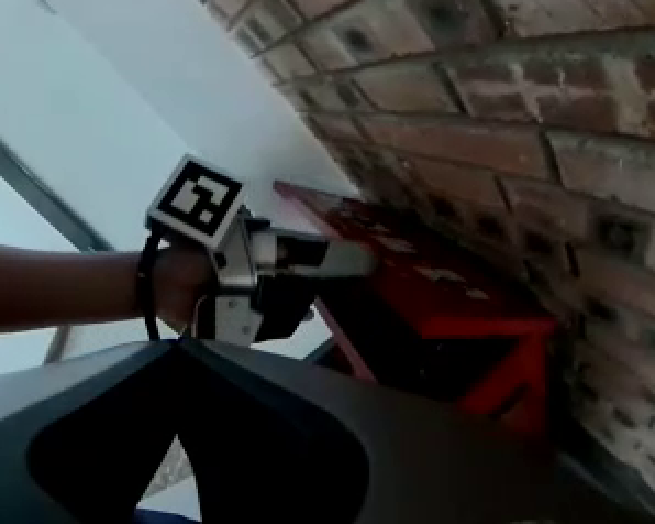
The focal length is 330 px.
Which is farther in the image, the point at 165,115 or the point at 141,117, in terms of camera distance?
the point at 141,117

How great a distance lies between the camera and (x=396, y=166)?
1.462 feet

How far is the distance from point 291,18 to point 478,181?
0.819 ft

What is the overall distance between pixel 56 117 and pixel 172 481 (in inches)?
53.00

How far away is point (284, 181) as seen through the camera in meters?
0.600

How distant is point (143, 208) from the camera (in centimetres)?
66.1

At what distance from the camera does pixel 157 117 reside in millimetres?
590

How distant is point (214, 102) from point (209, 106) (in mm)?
11

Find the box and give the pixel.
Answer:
(449,309)

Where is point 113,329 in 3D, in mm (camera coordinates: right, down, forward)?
(-1623, 623, 2298)

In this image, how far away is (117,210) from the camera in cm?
63.3

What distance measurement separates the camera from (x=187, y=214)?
22.9cm

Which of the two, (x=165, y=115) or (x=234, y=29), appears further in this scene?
(x=165, y=115)

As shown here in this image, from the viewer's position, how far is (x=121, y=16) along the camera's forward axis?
0.356 meters

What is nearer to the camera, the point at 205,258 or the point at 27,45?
the point at 205,258

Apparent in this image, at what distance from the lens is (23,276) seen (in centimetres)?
17.7

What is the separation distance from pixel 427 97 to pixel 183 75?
38.9cm

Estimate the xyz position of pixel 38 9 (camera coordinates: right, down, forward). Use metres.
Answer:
(-0.546, -0.508, 0.362)
